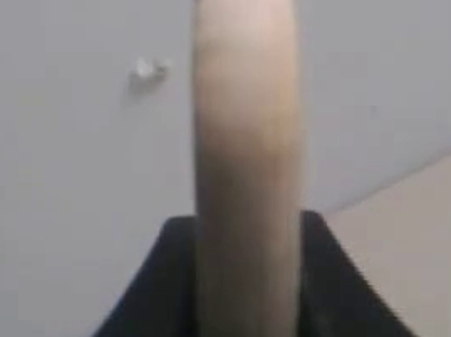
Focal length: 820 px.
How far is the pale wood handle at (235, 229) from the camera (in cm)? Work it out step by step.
Physical size ≈ 1.1 cm
Edge pixels: (197, 230), (299, 228)
Apparent size = √((299 − 197)² + (230 − 228)²) = 102 px
Distance = focal length × physical size ÷ apparent size = 820 × 1.1 ÷ 102 = 8.8 cm
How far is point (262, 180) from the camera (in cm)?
8.1
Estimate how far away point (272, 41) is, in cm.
8.1
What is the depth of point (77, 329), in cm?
50.3
